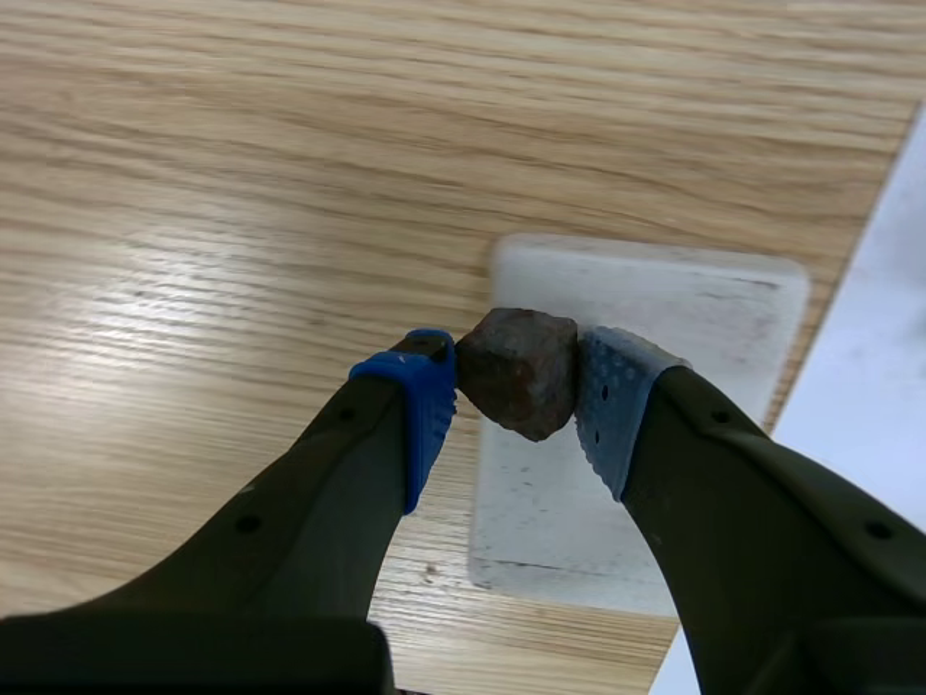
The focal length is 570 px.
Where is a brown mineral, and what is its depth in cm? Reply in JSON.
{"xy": [515, 361], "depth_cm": 12.3}
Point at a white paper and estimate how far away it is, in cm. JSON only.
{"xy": [854, 416], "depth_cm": 13.0}
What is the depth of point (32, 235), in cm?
13.5
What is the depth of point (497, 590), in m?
0.15
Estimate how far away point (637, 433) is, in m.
0.11
